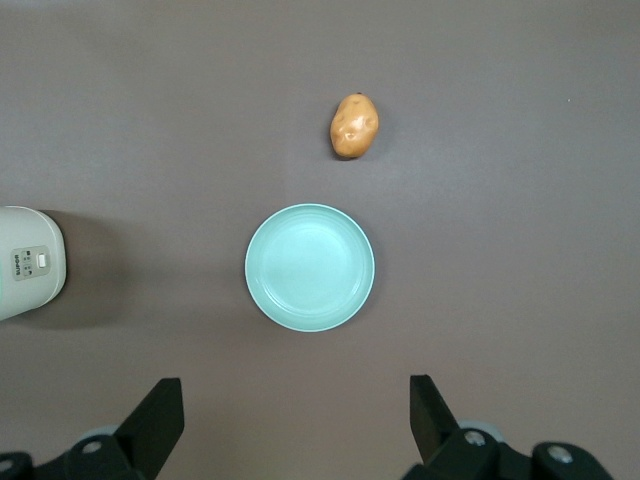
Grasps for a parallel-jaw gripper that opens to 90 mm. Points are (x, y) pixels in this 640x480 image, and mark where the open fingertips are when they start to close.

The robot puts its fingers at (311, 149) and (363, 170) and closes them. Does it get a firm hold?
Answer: No

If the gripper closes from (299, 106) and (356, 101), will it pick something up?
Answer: No

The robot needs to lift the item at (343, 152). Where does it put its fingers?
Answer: [[327, 116], [380, 140]]

